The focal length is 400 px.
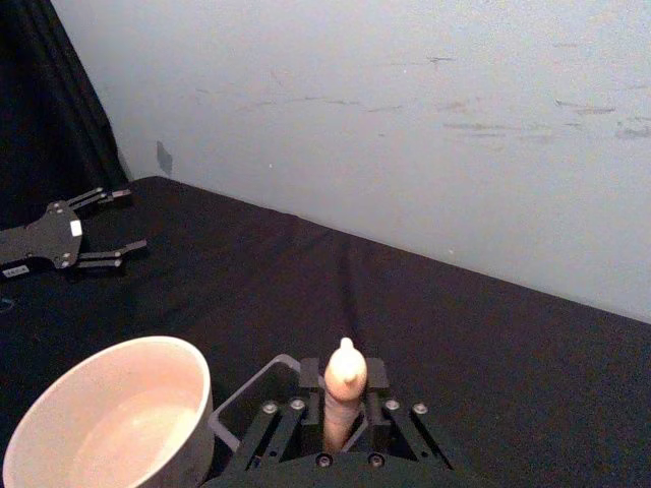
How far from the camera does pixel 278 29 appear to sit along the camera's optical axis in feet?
1.510

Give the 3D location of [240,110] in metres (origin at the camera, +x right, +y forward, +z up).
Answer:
(-0.120, 0.579, 0.194)

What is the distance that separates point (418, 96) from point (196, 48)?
0.360 meters

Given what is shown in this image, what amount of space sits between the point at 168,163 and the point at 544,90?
700mm

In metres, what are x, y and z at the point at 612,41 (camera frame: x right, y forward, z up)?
(0.199, 0.273, 0.140)

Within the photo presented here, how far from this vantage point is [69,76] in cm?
83.0

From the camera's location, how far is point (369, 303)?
421 millimetres

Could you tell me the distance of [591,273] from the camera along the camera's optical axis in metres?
0.362

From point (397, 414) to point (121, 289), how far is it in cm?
48.2

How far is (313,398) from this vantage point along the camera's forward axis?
140mm

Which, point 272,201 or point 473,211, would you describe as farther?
point 272,201

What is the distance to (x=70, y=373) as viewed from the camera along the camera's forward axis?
0.301 m

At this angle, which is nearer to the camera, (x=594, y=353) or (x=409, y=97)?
(x=594, y=353)

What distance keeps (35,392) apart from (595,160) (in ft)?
1.786

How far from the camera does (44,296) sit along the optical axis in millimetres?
533

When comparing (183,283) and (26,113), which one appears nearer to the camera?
(183,283)

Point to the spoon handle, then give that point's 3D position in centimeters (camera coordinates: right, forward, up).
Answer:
[345, 390], at (0.8, 14.5, -5.3)

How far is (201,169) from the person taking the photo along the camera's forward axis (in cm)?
73.9

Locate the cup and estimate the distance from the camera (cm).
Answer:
(113, 428), 31.9 cm
